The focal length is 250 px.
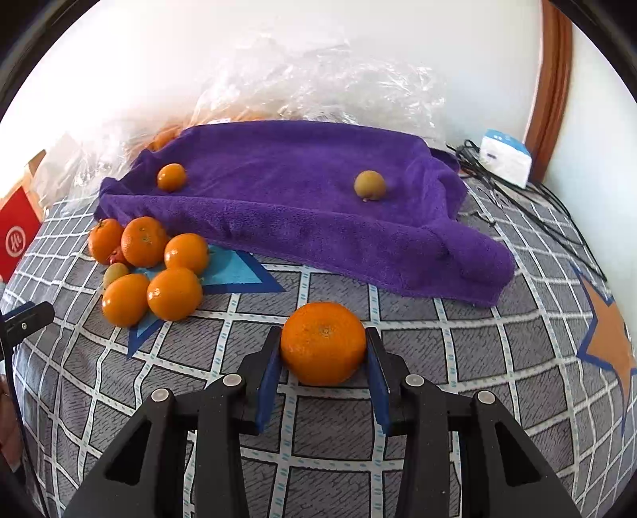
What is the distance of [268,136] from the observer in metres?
0.291

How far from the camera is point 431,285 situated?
14.1 cm

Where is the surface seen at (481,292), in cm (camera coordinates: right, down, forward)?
(10.1, 1.3, 13.4)

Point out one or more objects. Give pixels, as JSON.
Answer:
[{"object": "purple towel", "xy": [302, 207]}]

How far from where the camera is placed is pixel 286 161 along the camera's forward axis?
0.261 meters

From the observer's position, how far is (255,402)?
0.066 m

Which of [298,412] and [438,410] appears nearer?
[438,410]

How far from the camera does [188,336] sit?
0.126m

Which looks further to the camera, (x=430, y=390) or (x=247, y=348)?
(x=247, y=348)

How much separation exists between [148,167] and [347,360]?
0.307 meters

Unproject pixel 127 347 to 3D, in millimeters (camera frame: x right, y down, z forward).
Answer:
(-125, 48, 114)

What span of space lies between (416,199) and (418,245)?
93 millimetres

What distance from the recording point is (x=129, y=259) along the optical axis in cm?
14.2

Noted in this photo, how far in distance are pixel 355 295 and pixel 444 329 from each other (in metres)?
0.058

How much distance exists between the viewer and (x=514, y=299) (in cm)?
13.8

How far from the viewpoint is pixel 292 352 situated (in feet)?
0.317

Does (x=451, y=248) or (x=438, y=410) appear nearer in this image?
(x=438, y=410)

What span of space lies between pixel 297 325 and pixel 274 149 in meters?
0.262
